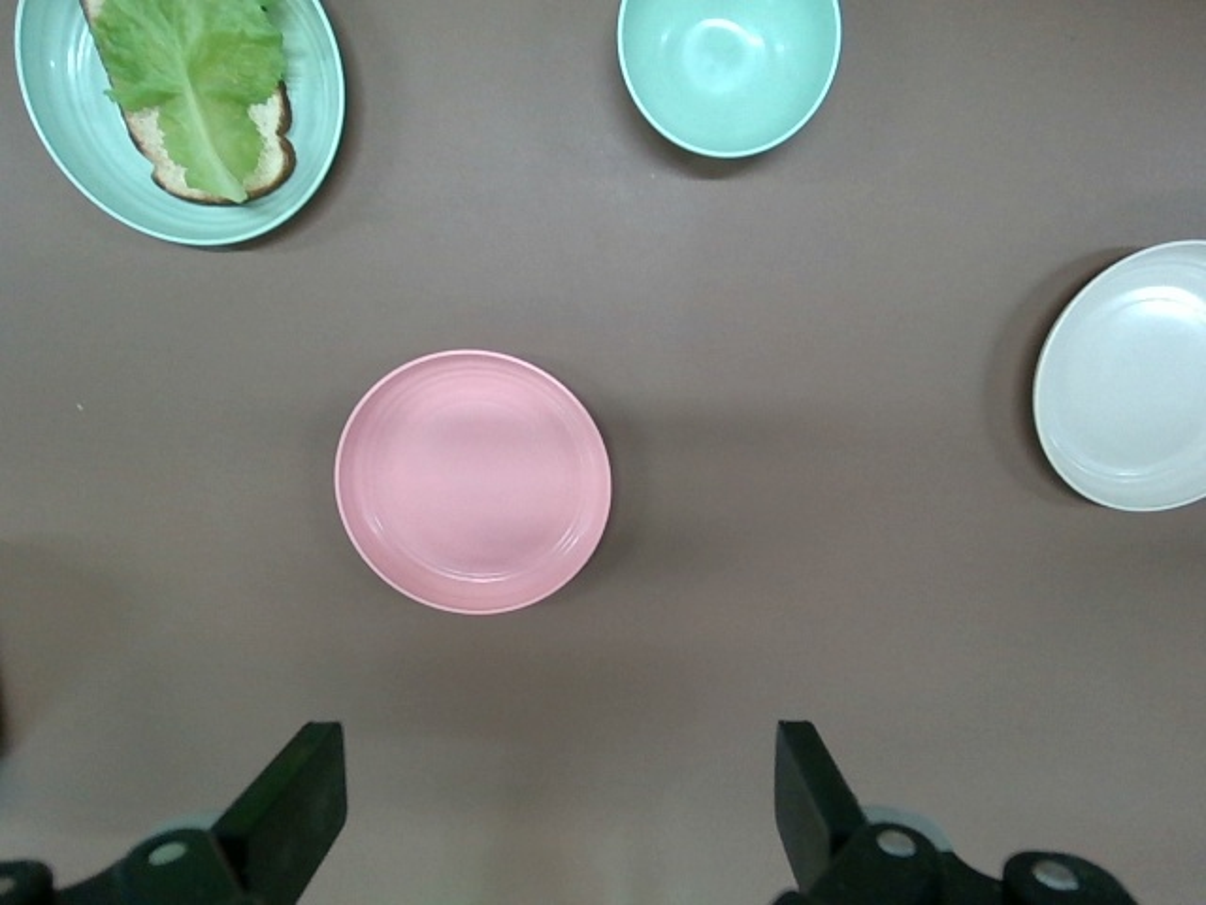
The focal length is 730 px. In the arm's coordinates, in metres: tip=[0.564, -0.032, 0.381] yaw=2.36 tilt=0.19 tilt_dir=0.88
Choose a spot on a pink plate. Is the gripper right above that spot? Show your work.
Pink plate: pixel (473, 481)
Spot straight below the gripper: (583, 407)
Offset right in the picture ≈ -0.084 m
Offset up in the picture ≈ -0.058 m
Picture right, in the arm's axes = (cos(yaw), sin(yaw)) = (cos(2.36), sin(2.36)) = (-0.710, 0.704)
Picture up, in the arm's axes = (-sin(yaw), cos(yaw)) = (-0.704, -0.710)
Move = offset right × picture right + offset up × picture up = -0.084 × (-0.710, 0.704) + (-0.058) × (-0.704, -0.710) = (0.100, -0.018) m
Target = tip + move = (0.564, -0.032) + (0.100, -0.018) = (0.664, -0.050) m
Distance to move = √(0.100² + (-0.018)²) = 0.102 m
Lined up (within 0.02 m)? 0.102 ≥ 0.02, so no
